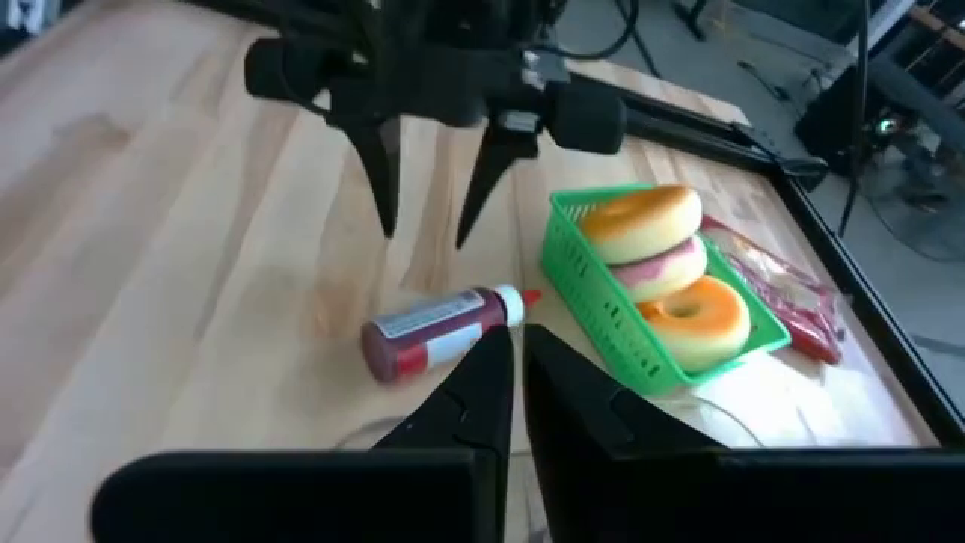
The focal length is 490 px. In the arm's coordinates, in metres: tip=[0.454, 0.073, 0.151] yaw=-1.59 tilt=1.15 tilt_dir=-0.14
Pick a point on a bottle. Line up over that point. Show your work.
Bottle: pixel (419, 338)
Spot straight below the gripper: below the image
Error right in the image: about -0.010 m
Error up in the image: about 0.090 m
Image right, in the arm's axes = (cos(yaw), sin(yaw)) = (cos(-1.59), sin(-1.59)) = (-0.019, -1.000)
Image up, in the arm's axes = (-sin(yaw), cos(yaw)) = (1.000, -0.019)
Move = error right * image right + error up * image up = -0.010 * (-0.019, -1.000) + 0.090 * (1.000, -0.019) = (0.090, 0.008) m
Goal = tip + move = (0.454, 0.073) + (0.090, 0.008) = (0.544, 0.081) m
Length of the move = sqrt(0.090^2 + 0.008^2) = 0.090 m
Lined up to begin with (within 0.02 m)? 0.090 >= 0.02, so no
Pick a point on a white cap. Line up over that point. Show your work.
White cap: pixel (507, 293)
Spot straight below the gripper: below the image
Error right in the image: about 0.040 m
Error up in the image: about 0.134 m
Image right, in the arm's axes = (cos(yaw), sin(yaw)) = (cos(-1.59), sin(-1.59)) = (-0.019, -1.000)
Image up, in the arm's axes = (-sin(yaw), cos(yaw)) = (1.000, -0.019)
Move = error right * image right + error up * image up = 0.040 * (-0.019, -1.000) + 0.134 * (1.000, -0.019) = (0.133, -0.043) m
Goal = tip + move = (0.454, 0.073) + (0.133, -0.043) = (0.587, 0.030) m
Length of the move = sqrt(0.133^2 + (-0.043)^2) = 0.140 m
Lined up to begin with (within 0.02 m)? 0.140 >= 0.02, so no
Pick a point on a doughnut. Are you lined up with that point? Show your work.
Doughnut: pixel (698, 319)
Spot straight below the gripper: below the image
Error right in the image: about 0.164 m
Error up in the image: about 0.130 m
Image right, in the arm's axes = (cos(yaw), sin(yaw)) = (cos(-1.59), sin(-1.59)) = (-0.019, -1.000)
Image up, in the arm's axes = (-sin(yaw), cos(yaw)) = (1.000, -0.019)
Move = error right * image right + error up * image up = 0.164 * (-0.019, -1.000) + 0.130 * (1.000, -0.019) = (0.127, -0.166) m
Goal = tip + move = (0.454, 0.073) + (0.127, -0.166) = (0.581, -0.093) m
Length of the move = sqrt(0.127^2 + (-0.166)^2) = 0.209 m
Lined up (within 0.02 m)? 0.209 >= 0.02, so no
